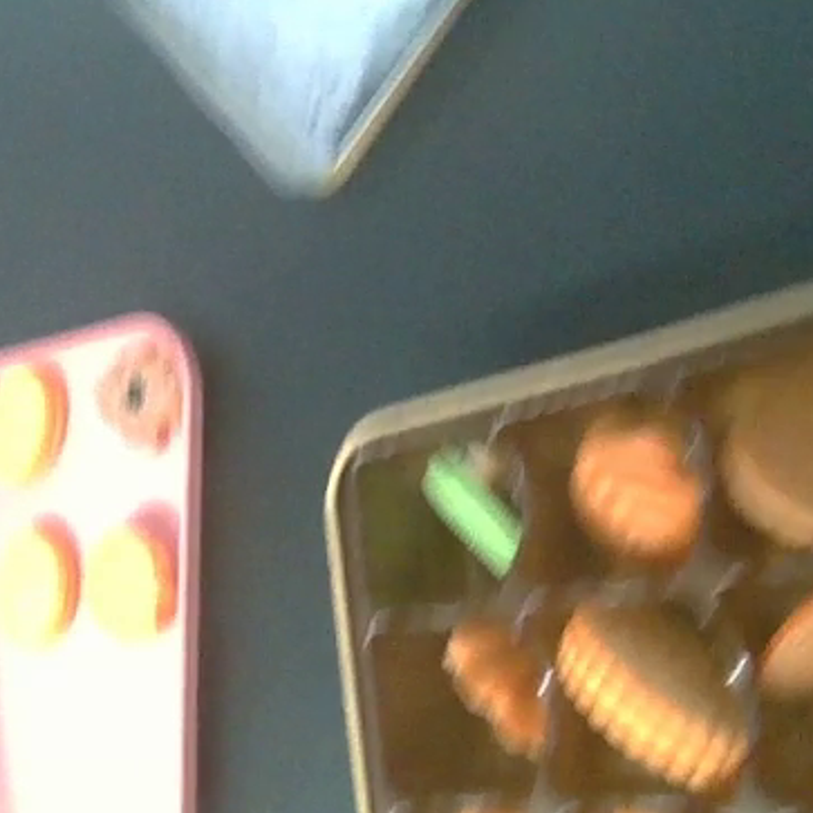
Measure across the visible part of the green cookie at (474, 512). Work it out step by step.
Real size ≈ 3.3 cm
Endpoints: (432, 457), (512, 562)
Size in pixels = √((512 - 432)² + (562 - 457)²) = 132 px
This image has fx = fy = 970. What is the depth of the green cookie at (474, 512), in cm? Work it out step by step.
Distance from the camera = focal length · real size / size in pixels = 970 · 3.3 / 132 = 24.2 cm
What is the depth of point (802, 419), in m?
0.195
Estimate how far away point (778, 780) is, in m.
0.178
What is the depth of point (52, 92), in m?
0.471
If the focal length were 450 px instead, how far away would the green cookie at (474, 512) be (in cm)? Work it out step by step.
Distance from the camera = focal length · real size / size in pixels = 450 · 3.3 / 132 = 11.2 cm
